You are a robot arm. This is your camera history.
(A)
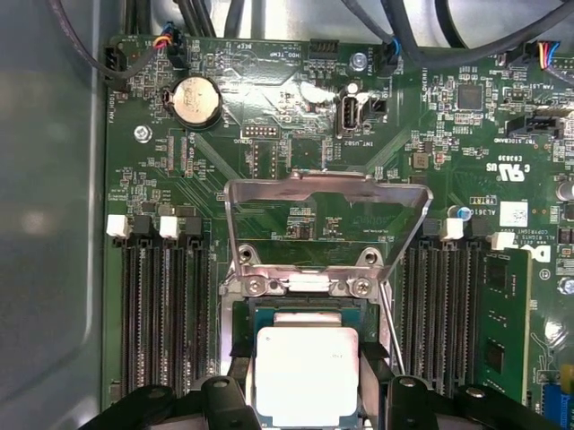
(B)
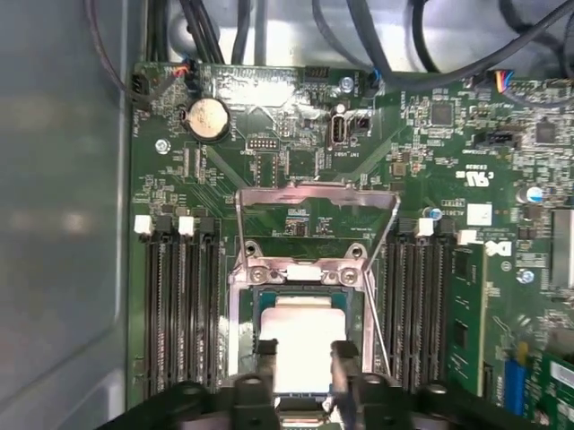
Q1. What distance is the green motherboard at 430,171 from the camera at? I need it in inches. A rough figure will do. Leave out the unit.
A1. 8

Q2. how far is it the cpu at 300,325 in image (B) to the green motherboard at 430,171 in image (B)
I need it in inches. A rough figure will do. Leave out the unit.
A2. 4

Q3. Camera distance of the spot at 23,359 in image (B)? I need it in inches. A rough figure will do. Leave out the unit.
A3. 4

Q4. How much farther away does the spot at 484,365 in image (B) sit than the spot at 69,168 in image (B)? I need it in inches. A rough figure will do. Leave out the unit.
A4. 2

